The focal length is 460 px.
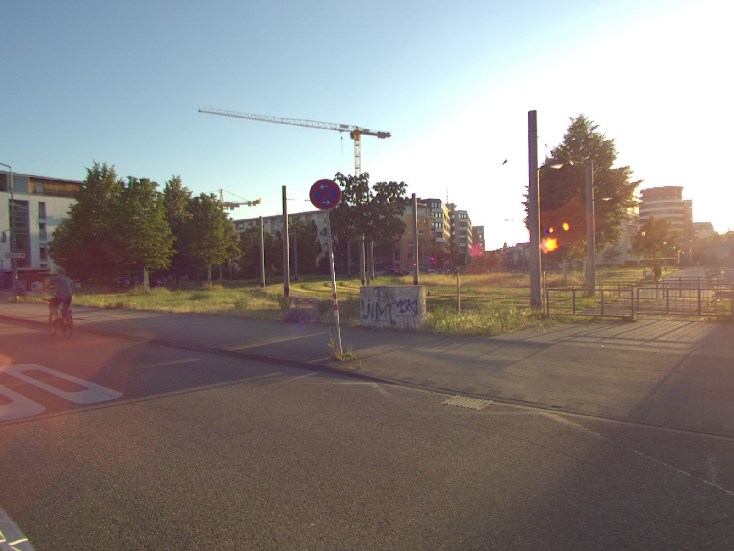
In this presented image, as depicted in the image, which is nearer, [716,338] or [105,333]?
[716,338]

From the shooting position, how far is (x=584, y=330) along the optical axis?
10.1m

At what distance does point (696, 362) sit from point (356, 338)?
5.76 metres

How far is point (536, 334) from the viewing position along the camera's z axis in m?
9.58

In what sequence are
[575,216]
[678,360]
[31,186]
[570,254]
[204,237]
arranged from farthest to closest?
[31,186] > [204,237] > [570,254] > [575,216] > [678,360]

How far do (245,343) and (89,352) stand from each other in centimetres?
317

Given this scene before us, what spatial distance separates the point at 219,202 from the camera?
1601 inches

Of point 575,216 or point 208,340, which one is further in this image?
point 575,216

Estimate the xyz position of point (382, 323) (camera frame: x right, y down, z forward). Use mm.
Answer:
(367, 1142, 11143)

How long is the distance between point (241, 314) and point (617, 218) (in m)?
24.5

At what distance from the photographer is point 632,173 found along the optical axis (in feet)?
92.3

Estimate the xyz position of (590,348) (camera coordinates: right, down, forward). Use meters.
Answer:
(3.73, 1.19, 7.86)

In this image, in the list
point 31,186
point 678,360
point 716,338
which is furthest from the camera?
point 31,186

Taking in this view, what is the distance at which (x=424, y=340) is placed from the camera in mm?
9223

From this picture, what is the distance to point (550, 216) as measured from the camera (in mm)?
28020

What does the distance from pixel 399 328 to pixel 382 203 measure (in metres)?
4.20

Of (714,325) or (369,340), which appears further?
(714,325)

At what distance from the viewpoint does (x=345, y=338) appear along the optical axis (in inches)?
383

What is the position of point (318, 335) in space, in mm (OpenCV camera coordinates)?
(-1086, 1305, 10145)

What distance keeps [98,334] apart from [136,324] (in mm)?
1390

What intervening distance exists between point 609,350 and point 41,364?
9.69 metres

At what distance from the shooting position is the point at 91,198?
3642 cm

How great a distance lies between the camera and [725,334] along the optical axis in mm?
9157
